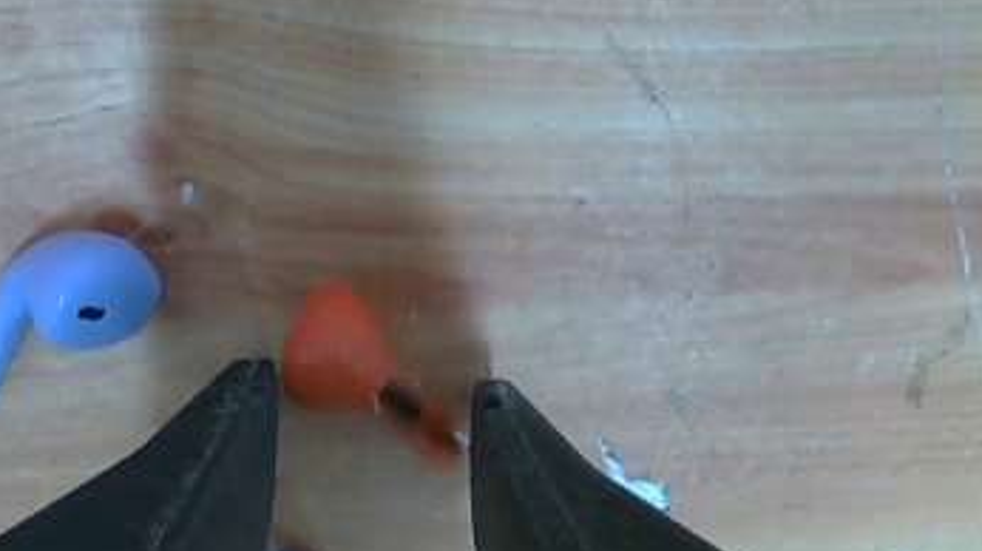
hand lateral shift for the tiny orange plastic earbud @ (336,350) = left by 0.4 cm
